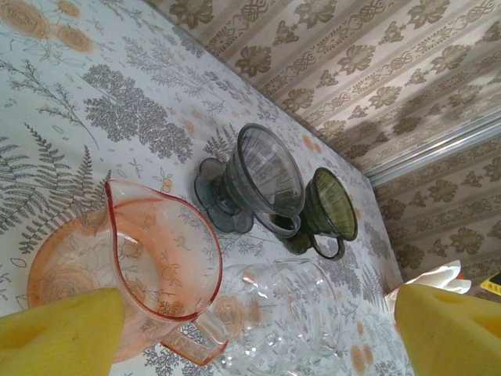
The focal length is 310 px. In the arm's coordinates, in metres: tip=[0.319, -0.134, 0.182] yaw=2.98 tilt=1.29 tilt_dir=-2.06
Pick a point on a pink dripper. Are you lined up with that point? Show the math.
Pink dripper: at (149, 251)
Going straight down, the gripper lands at: (53, 366)
Error right in the picture ≈ 0.043 m
Error up in the picture ≈ 0.092 m
Picture right, in the arm's axes = (cos(yaw), sin(yaw)) = (cos(2.98), sin(2.98)) = (-0.987, 0.161)
Picture up, in the arm's axes = (-sin(yaw), cos(yaw)) = (-0.161, -0.987)
Move = error right · picture right + error up · picture up = 0.043 · (-0.987, 0.161) + 0.092 · (-0.161, -0.987) = (-0.057, -0.084) m
New position = tip + move = (0.319, -0.134) + (-0.057, -0.084) = (0.262, -0.218) m
Distance to move = √((-0.057)² + (-0.084)²) = 0.102 m
Lined up (within 0.02 m)? 0.102 ≥ 0.02, so no
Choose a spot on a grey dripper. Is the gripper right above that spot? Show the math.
Grey dripper: at (266, 176)
Going straight down, the gripper lands at: (53, 366)
Error right in the picture ≈ 0.139 m
Error up in the picture ≈ 0.207 m
Picture right, in the arm's axes = (cos(yaw), sin(yaw)) = (cos(2.98), sin(2.98)) = (-0.987, 0.161)
Picture up, in the arm's axes = (-sin(yaw), cos(yaw)) = (-0.161, -0.987)
Move = error right · picture right + error up · picture up = 0.139 · (-0.987, 0.161) + 0.207 · (-0.161, -0.987) = (-0.171, -0.182) m
New position = tip + move = (0.319, -0.134) + (-0.171, -0.182) = (0.148, -0.316) m
Distance to move = √((-0.171)² + (-0.182)²) = 0.250 m
Lined up (within 0.02 m)? 0.250 ≥ 0.02, so no
